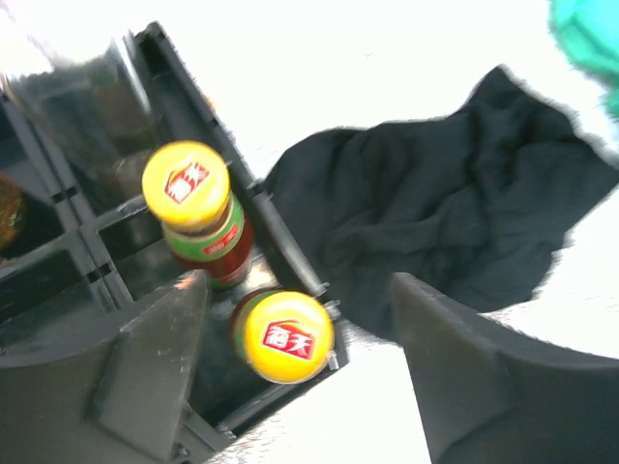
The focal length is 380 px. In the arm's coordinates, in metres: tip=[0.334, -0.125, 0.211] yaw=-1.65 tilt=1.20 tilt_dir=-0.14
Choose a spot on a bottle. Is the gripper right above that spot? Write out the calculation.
Bottle: pixel (186, 179)
Spot straight below the gripper: (266, 323)
Error right in the picture: about -0.045 m
Error up in the picture: about 0.036 m
Picture right, in the arm's axes = (cos(yaw), sin(yaw)) = (cos(-1.65), sin(-1.65)) = (-0.079, -0.997)
Picture up, in the arm's axes = (-sin(yaw), cos(yaw)) = (0.997, -0.079)
Move = error right * picture right + error up * picture up = -0.045 * (-0.079, -0.997) + 0.036 * (0.997, -0.079) = (0.039, 0.042) m
Goal = tip + move = (0.334, -0.125) + (0.039, 0.042) = (0.373, -0.083) m
Length of the move = sqrt(0.039^2 + 0.042^2) = 0.057 m
Lined up (within 0.02 m)? 0.057 >= 0.02, so no
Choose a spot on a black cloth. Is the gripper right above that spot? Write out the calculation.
Black cloth: pixel (462, 200)
Spot straight below the gripper: (266, 323)
Error right in the picture: about 0.148 m
Error up in the picture: about 0.091 m
Picture right, in the arm's axes = (cos(yaw), sin(yaw)) = (cos(-1.65), sin(-1.65)) = (-0.079, -0.997)
Picture up, in the arm's axes = (-sin(yaw), cos(yaw)) = (0.997, -0.079)
Move = error right * picture right + error up * picture up = 0.148 * (-0.079, -0.997) + 0.091 * (0.997, -0.079) = (0.079, -0.155) m
Goal = tip + move = (0.334, -0.125) + (0.079, -0.155) = (0.413, -0.280) m
Length of the move = sqrt(0.079^2 + (-0.155)^2) = 0.174 m
Lined up (within 0.02 m)? 0.174 >= 0.02, so no
